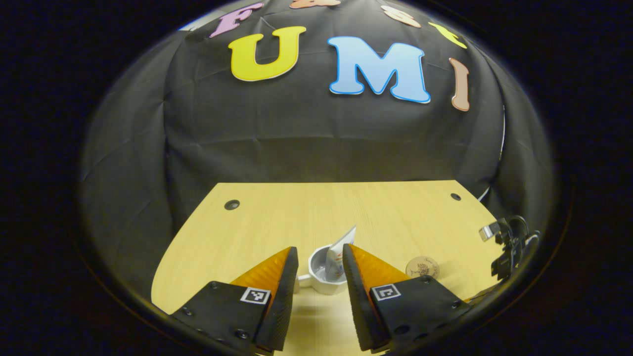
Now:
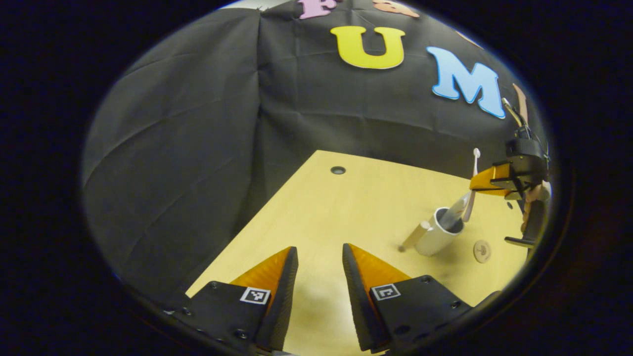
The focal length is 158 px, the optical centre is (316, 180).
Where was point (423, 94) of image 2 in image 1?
[320, 96]
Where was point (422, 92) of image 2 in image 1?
[320, 94]
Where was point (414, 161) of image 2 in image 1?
[323, 176]
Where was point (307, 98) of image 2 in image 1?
[203, 127]
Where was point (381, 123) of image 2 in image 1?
[275, 141]
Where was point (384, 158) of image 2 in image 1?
[288, 179]
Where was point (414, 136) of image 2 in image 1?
[316, 148]
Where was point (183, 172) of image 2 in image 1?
[115, 219]
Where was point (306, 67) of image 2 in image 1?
[201, 94]
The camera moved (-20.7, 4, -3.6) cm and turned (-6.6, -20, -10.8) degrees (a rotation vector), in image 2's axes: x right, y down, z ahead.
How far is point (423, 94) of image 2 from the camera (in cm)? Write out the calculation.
In image 1: (320, 96)
Lens distortion: too large to triangulate
Estimated depth: about 45.6 cm
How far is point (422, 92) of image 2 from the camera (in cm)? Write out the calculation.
In image 1: (320, 94)
Lens distortion: too large to triangulate
Estimated depth: about 45.3 cm
